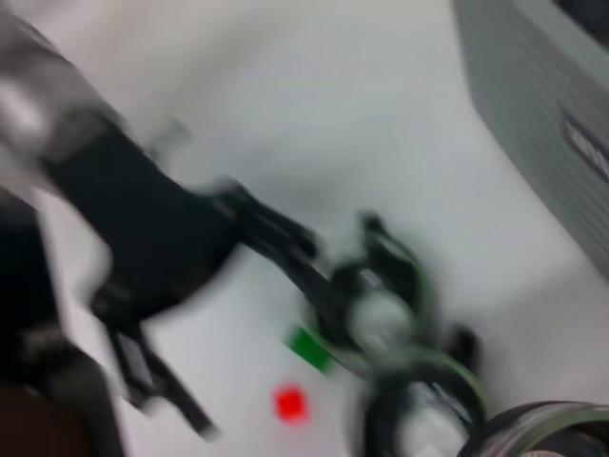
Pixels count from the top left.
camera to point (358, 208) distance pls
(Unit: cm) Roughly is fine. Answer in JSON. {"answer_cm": 40}
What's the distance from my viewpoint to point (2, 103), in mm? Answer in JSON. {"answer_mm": 286}
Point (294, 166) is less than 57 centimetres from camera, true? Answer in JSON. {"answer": true}
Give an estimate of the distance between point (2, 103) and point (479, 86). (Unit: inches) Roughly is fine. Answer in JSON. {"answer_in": 10}
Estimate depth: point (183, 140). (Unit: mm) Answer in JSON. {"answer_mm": 491}
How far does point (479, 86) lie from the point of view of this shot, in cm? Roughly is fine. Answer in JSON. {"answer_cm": 35}
